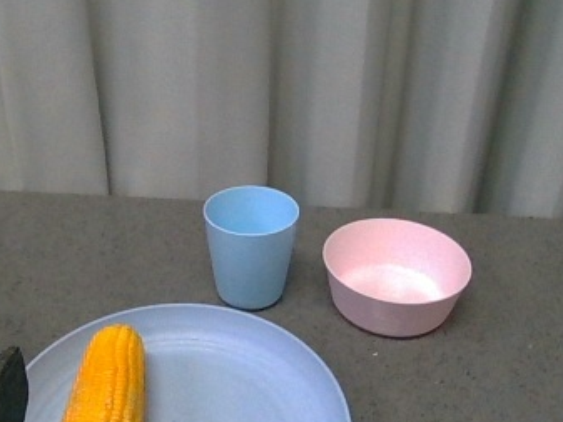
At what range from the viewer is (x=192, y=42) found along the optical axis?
0.627 m

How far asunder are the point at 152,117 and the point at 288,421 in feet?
1.183

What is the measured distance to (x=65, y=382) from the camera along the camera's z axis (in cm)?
45.5

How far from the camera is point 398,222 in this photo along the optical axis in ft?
1.996

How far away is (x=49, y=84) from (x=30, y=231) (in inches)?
5.86

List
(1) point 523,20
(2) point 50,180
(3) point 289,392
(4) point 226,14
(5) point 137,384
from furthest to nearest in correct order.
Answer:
1. (2) point 50,180
2. (1) point 523,20
3. (4) point 226,14
4. (3) point 289,392
5. (5) point 137,384

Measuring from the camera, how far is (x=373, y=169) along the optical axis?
0.728m

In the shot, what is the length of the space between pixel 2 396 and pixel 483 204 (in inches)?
28.28

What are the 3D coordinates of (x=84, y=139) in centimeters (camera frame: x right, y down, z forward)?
(-20.8, -7.6, 68.9)

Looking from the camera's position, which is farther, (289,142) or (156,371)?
(289,142)

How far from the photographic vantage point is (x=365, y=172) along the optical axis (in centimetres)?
71.8

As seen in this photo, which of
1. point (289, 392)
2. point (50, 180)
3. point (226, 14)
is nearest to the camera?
point (289, 392)

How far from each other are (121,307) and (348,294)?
191 mm

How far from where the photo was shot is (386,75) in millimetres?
677

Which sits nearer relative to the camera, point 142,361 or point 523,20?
point 142,361

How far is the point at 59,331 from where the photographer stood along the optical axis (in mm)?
527

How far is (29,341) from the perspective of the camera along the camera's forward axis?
0.515 meters

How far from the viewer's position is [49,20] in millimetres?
616

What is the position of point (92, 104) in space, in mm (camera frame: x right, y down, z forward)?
(-195, -110, 675)

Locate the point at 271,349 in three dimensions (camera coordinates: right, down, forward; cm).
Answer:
(-0.8, 10.2, 49.0)

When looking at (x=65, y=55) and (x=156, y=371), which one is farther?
(x=65, y=55)

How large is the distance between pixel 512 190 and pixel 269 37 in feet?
1.017

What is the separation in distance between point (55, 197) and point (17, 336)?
0.228m
